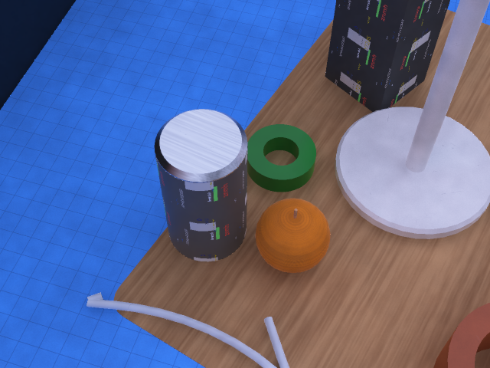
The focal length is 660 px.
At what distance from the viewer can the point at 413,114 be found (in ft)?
2.044

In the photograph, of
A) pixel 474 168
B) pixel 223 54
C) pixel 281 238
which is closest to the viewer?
pixel 281 238

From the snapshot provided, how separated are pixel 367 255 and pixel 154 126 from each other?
23.5 centimetres

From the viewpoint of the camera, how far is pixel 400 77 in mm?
616

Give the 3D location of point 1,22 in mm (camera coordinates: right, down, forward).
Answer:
(-224, -149, 611)

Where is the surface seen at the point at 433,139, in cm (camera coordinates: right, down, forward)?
(15.6, -3.6, 54.8)

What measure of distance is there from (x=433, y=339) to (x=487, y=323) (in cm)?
5.5

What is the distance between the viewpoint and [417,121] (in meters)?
0.618

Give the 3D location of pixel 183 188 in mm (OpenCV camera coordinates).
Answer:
(-43, 3, 460)

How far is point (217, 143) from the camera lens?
0.464 metres

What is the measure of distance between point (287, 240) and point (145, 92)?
0.243 metres

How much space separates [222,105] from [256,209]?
12.6 cm

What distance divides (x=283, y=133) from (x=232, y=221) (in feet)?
0.425

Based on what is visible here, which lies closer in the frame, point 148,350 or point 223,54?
point 148,350

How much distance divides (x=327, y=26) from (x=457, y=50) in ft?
0.874

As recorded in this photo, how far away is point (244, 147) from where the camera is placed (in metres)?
0.465

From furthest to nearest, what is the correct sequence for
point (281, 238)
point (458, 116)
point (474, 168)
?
point (458, 116) → point (474, 168) → point (281, 238)

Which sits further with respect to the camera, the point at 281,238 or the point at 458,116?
the point at 458,116

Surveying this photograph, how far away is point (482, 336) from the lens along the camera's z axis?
18.17 inches

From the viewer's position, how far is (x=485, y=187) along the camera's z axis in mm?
575

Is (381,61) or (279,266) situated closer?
(279,266)

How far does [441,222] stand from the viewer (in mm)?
555

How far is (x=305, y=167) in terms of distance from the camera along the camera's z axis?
58.0cm
